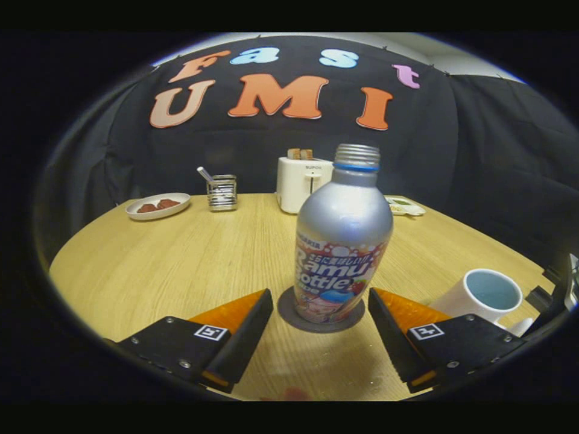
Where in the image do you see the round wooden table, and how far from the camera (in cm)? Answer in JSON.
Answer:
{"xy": [165, 259], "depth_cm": 26.6}

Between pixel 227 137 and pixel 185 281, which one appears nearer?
pixel 185 281

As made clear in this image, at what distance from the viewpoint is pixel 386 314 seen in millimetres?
94

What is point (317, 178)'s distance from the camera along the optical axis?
42.3cm

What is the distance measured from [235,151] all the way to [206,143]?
0.437 feet

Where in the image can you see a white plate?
(157, 207)

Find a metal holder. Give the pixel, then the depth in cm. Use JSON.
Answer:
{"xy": [222, 193], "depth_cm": 47.0}

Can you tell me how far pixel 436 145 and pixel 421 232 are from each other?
2.083 ft

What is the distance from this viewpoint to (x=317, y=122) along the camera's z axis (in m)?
0.676

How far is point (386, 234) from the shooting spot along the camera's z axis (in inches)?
4.38

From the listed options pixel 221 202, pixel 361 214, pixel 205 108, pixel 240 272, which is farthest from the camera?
pixel 205 108

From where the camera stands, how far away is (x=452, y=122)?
2.019 feet

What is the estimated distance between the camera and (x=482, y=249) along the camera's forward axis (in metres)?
0.283

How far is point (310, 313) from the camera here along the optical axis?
6.09 inches

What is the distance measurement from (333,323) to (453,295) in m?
0.126

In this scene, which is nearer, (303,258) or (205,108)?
(303,258)

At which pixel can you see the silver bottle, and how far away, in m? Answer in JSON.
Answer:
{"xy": [343, 237], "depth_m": 0.107}

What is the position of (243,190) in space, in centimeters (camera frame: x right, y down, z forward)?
(-18.7, -12.2, 78.5)

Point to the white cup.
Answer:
(483, 296)

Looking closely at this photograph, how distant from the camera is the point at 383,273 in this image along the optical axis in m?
0.264

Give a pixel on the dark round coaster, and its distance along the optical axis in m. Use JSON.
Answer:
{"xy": [319, 327], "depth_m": 0.159}

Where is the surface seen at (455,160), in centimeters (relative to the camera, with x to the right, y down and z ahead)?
(82.2, -34.9, 70.1)

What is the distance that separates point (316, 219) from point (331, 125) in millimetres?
713
